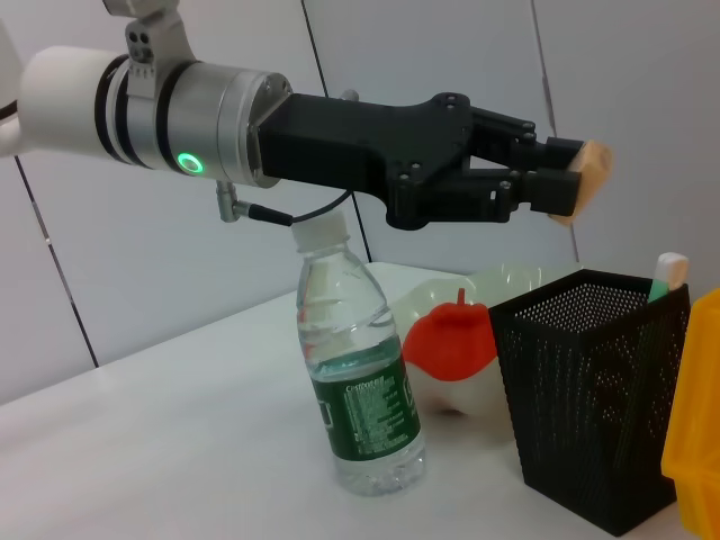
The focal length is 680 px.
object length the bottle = 175 millimetres
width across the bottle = 59 millimetres
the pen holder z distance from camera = 314 millimetres
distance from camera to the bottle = 397 millimetres
